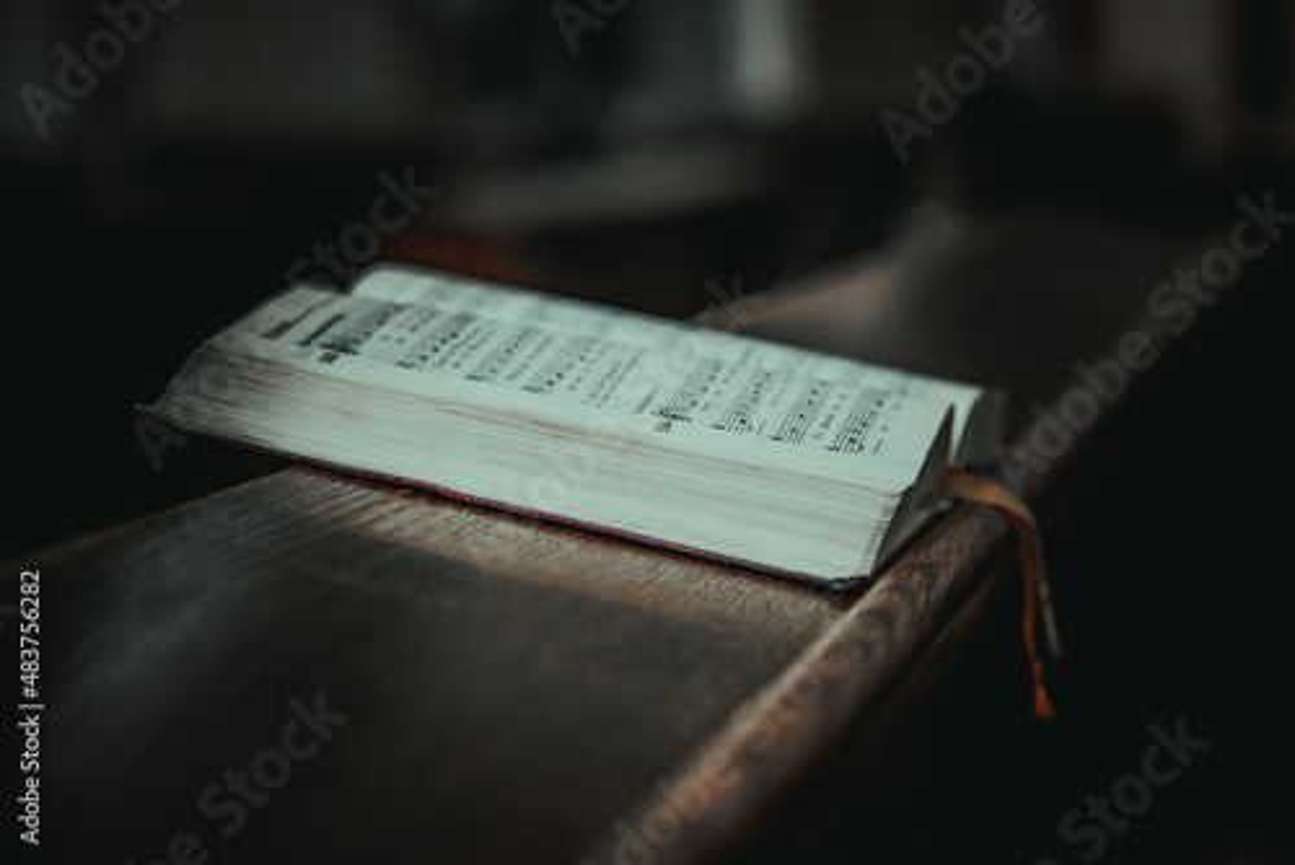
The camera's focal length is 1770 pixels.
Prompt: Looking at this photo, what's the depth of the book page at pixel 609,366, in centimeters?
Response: 36.5

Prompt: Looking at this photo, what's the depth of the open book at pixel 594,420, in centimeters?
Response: 34.5

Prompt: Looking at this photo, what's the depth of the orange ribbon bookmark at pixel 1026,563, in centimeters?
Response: 37.0

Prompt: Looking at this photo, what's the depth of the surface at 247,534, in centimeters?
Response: 33.6

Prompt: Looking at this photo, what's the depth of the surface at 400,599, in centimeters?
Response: 31.4

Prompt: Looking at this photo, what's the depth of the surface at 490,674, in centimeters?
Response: 29.4

